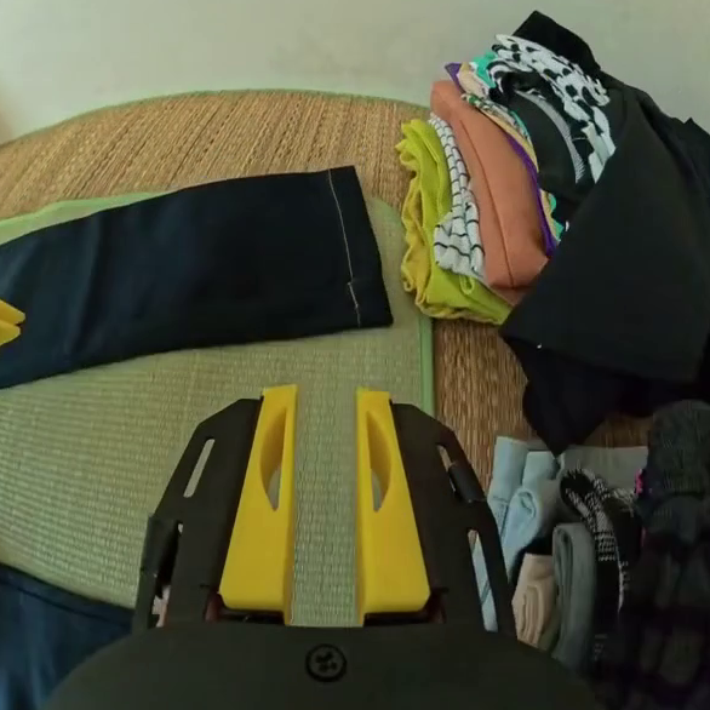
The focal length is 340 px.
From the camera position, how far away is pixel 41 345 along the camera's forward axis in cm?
22.4

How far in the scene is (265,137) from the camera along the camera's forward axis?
36.1 centimetres

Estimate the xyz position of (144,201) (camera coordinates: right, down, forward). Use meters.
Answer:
(-0.218, -0.171, 0.299)

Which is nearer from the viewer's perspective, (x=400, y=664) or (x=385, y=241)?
(x=400, y=664)

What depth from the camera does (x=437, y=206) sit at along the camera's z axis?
0.273m

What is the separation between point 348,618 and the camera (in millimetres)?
169

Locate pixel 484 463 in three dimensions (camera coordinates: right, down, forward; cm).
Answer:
(9.4, 7.5, 22.3)

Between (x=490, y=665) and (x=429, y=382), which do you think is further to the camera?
(x=429, y=382)

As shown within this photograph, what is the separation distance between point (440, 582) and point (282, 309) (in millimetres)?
225

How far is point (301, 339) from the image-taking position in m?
0.247

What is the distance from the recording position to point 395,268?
28.5 centimetres

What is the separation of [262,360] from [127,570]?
179 mm

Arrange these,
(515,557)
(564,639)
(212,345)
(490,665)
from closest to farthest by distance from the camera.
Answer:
(490,665)
(564,639)
(515,557)
(212,345)

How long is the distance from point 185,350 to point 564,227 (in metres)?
0.266

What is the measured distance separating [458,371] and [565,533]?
0.146 meters

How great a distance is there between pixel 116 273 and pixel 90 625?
0.293 meters

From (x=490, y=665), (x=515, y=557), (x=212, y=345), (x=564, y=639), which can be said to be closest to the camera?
(x=490, y=665)

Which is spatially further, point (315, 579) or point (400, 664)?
point (315, 579)

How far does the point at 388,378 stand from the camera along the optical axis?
0.242 meters

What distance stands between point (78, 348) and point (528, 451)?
14.34 inches

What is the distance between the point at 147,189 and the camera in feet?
1.027

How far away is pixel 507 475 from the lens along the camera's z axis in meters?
0.207

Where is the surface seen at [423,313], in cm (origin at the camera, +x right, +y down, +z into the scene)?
(5.5, -3.4, 26.9)
